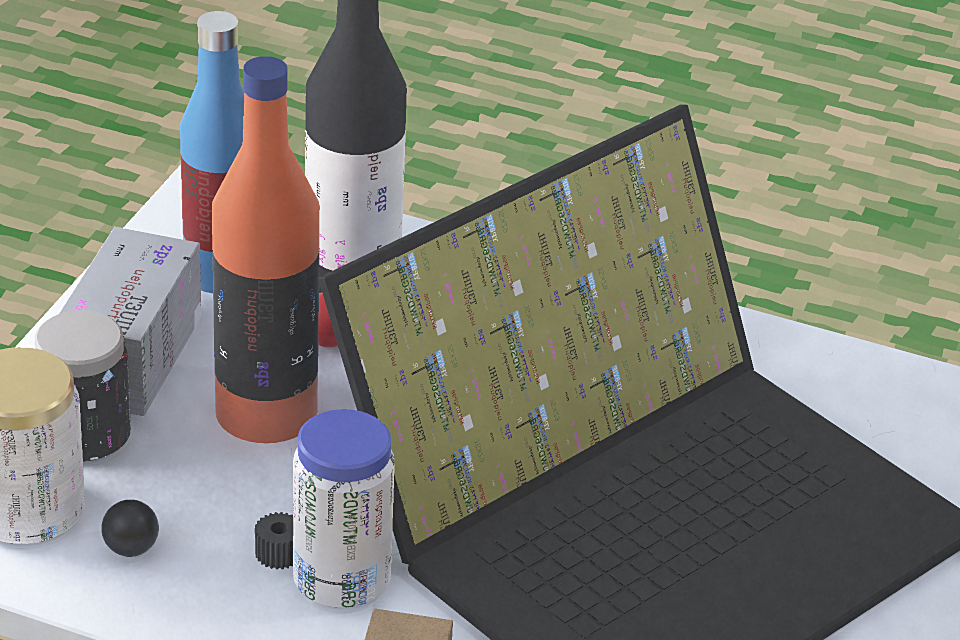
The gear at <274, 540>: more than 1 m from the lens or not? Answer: yes
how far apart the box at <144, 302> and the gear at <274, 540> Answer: ~0.24 m
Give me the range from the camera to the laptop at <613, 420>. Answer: ~2.05 m
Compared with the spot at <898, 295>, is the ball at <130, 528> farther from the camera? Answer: no
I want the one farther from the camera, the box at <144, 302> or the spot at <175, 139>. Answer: the spot at <175, 139>
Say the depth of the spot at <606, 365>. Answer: ~2.04 m
